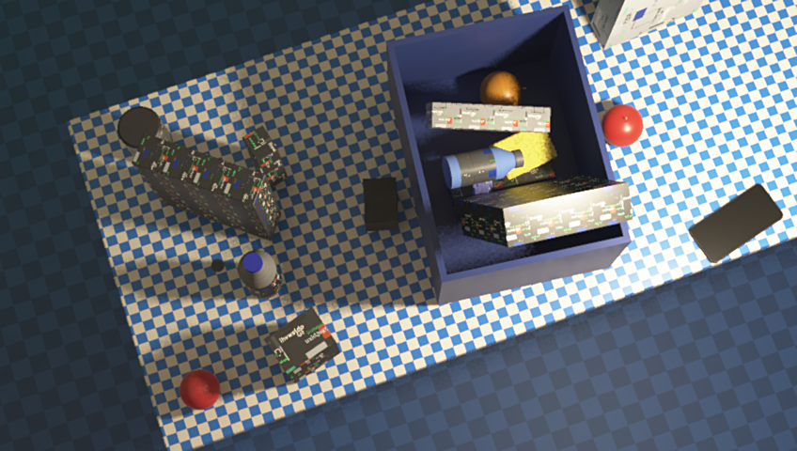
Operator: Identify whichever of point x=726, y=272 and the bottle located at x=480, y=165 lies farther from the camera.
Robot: point x=726, y=272
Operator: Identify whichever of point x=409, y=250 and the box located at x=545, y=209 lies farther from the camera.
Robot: point x=409, y=250
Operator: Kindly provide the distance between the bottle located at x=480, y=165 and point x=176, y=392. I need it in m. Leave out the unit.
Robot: 0.64
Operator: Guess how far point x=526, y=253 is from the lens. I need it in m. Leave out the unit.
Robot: 2.15
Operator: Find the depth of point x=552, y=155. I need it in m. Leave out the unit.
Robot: 2.09
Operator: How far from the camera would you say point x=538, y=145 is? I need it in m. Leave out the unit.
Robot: 2.09
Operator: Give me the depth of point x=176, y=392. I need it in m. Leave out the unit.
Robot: 2.11
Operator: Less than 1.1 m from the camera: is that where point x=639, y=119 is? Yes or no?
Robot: no
